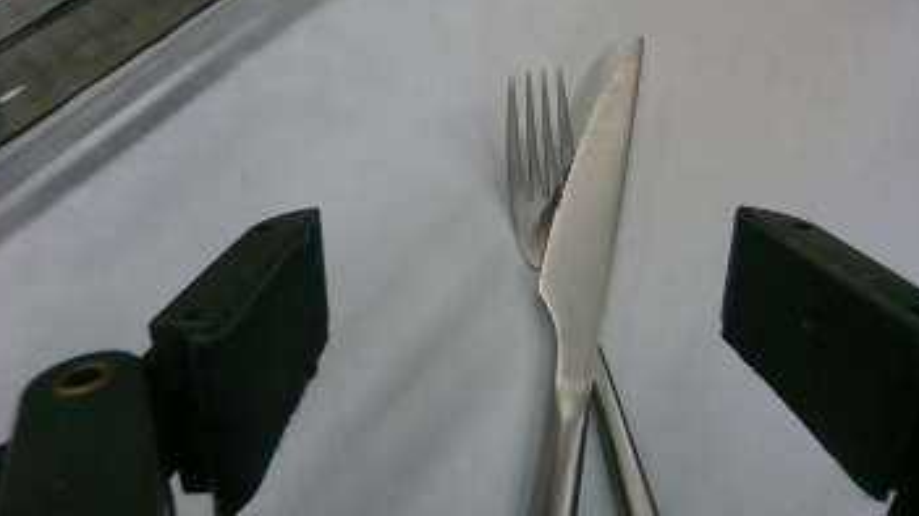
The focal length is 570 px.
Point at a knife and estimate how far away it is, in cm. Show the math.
Position in the image: (577, 268)
Endpoints: (544, 269), (609, 279)
Span in pixels = sqrt((609 - 544)**2 + (279 - 269)**2) = 66 px
True span ~ 2.1 cm
Depth = focal length * true span / span in pixels = 570 * 2.1 / 66 = 18.1 cm
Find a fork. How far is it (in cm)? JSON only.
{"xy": [538, 187], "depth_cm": 18.6}
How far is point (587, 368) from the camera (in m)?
0.164
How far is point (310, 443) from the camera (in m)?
0.150
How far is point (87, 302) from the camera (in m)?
0.154
